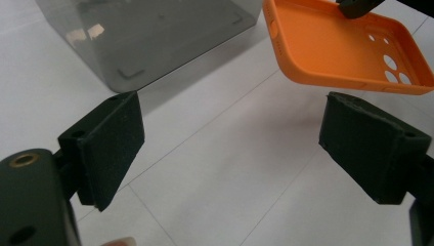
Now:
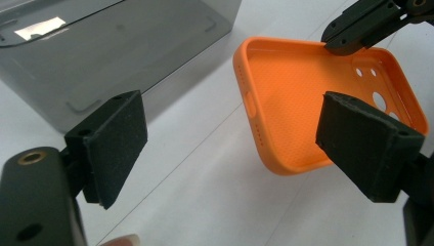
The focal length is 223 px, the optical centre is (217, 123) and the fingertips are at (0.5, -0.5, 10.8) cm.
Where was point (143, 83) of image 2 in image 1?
[182, 57]
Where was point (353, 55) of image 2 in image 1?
[365, 21]
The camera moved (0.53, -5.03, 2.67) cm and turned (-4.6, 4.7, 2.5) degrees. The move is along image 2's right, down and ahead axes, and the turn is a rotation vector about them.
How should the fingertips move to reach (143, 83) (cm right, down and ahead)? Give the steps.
Same point in image 1: (182, 57)
Lens distortion: small
Without the rotation = (182, 57) rotated by (4.6, -4.7, -2.5) degrees = (158, 38)
Shift in y = 38 - 83 = -45 px
Pixels from centre = 38 - 123 = -85 px
Depth = (focal length * move down - pixels from centre * move ahead) / shift = (223 * (-5.03) - (-85) * 2.67) / (-45) = (-1121.69 - (-226.95)) / (-45) = -894.74 / (-45) = 19.9 cm
Right of the camera = (x - centre x) * depth / focal length = (143 - 217) * 19.9 / 223 = -6.6 cm
Down from the camera = (y - centre y) * depth / focal length = (83 - 123) * 19.9 / 223 = -3.6 cm
Offset = (right, down, depth) - fingertips = (-6.6, -3.6, 19.9) - (0.5, -0.5, 10.8) = (-7.1, -3.1, 9.1) cm
Is that point where the fingertips would close? no
